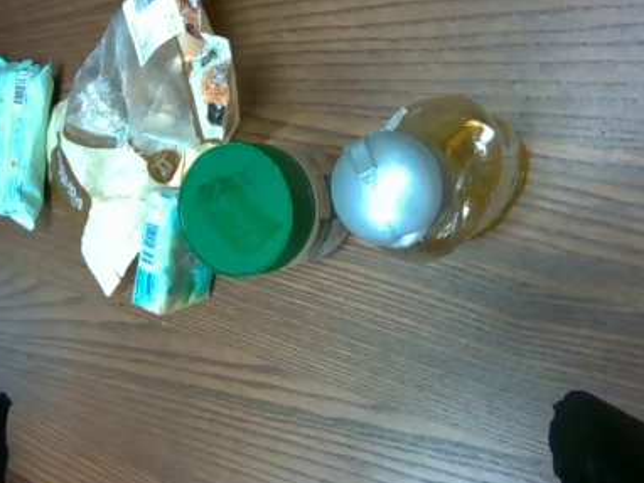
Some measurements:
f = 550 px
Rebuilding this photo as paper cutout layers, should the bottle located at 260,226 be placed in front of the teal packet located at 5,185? yes
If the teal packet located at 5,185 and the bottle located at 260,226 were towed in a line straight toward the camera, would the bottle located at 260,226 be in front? yes
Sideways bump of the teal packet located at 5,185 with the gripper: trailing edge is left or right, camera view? right
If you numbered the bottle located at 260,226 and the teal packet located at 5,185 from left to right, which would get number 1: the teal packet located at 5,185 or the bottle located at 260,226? the teal packet
